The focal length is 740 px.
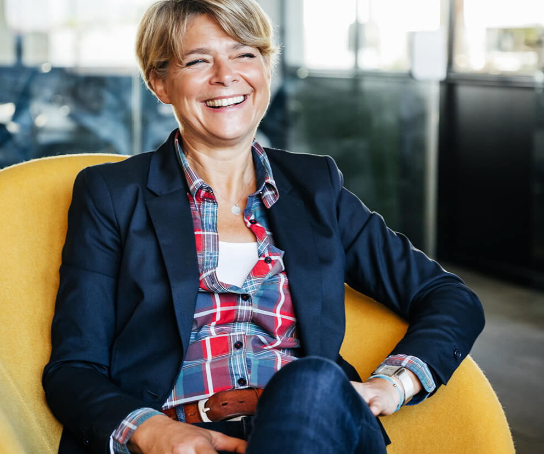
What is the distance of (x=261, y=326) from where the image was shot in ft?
4.48

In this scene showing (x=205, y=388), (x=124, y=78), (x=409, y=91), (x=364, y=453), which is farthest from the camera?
(x=409, y=91)

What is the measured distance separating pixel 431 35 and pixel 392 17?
11.3 inches

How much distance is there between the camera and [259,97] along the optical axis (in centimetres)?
149

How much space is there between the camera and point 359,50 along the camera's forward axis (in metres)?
4.10

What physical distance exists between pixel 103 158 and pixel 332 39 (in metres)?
2.61

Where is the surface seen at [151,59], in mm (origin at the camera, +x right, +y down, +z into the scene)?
(-242, -337, 1483)

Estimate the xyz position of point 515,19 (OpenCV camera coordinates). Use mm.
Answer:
(1390, -1185, 4254)

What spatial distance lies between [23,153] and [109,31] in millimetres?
684

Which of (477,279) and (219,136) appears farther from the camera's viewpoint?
(477,279)

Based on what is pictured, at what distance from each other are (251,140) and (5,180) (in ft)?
1.67

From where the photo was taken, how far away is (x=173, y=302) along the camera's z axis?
129cm

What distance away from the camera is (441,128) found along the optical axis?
16.0 ft

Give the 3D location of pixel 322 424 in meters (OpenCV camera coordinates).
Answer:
(0.07, 0.26, 0.97)

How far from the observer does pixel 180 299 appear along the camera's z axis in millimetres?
1294

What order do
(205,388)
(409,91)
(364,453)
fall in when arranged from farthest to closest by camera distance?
(409,91)
(205,388)
(364,453)

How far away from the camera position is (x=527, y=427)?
264 cm

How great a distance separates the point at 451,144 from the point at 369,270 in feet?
11.6

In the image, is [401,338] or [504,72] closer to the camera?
[401,338]

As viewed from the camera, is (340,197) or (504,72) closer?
(340,197)

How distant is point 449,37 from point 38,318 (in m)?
3.88

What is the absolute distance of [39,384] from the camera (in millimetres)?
1358

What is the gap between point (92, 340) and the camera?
1.28m
